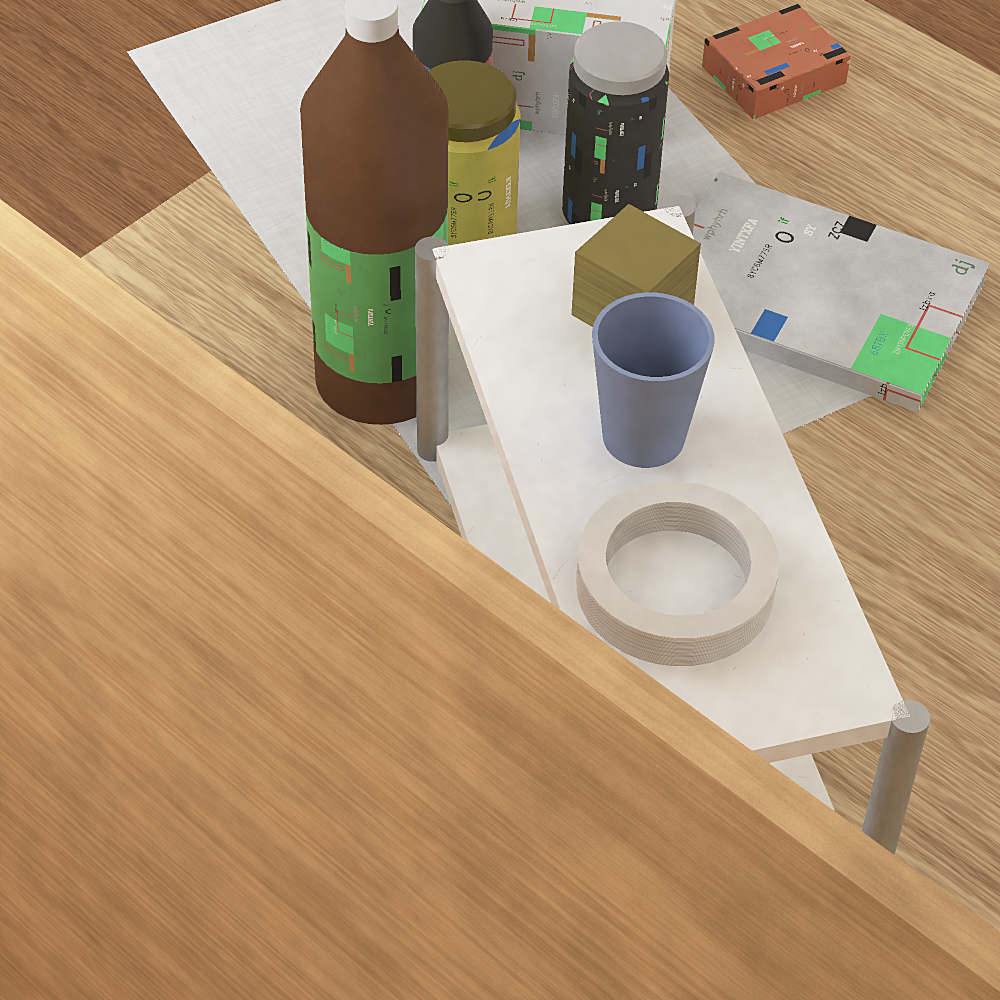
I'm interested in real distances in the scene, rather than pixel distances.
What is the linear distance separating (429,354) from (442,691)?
1.577ft

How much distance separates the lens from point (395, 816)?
1191mm

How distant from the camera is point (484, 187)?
1.63 meters

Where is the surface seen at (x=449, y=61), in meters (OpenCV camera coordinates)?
(-0.035, -0.301, 1.698)

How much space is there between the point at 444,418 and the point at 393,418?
0.06m

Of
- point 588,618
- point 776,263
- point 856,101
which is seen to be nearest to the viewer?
point 588,618

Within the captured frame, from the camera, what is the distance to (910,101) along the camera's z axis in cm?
183.8

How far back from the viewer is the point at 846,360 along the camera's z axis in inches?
64.68

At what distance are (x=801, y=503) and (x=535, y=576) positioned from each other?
0.23 meters

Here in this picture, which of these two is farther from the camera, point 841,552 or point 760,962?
point 841,552

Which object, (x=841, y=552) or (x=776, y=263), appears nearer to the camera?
(x=841, y=552)

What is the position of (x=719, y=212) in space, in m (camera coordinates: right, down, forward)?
(0.154, -0.201, 1.732)

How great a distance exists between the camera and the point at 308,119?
57.33 inches

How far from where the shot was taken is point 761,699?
1262 millimetres

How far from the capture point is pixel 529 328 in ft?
4.68

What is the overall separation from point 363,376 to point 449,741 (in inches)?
20.68

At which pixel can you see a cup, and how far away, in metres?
[649, 348], 1.357 metres

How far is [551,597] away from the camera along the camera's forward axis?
4.311 feet
